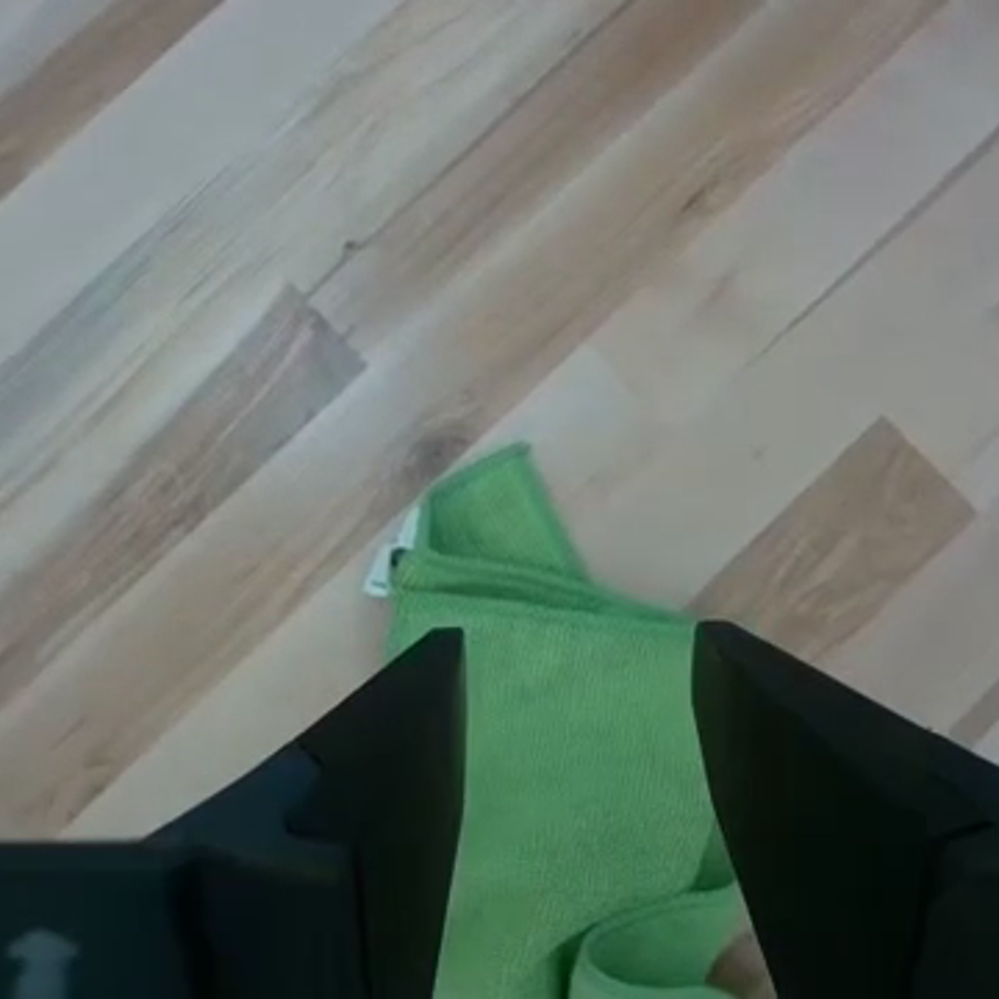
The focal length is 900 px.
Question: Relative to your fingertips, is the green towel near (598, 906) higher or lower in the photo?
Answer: In the photo, the green towel near (598, 906) appears lower than the fingertips.

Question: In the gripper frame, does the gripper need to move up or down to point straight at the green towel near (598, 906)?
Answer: It's down in the gripper's frame.

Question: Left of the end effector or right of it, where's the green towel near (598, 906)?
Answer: Right, judging by the image.

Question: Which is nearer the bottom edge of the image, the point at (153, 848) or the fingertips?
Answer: The point at (153, 848) is nearer the bottom of the image than the fingertips.

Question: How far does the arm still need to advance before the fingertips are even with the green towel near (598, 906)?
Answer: Roughly 11.4 centimeters ahead of the tips.

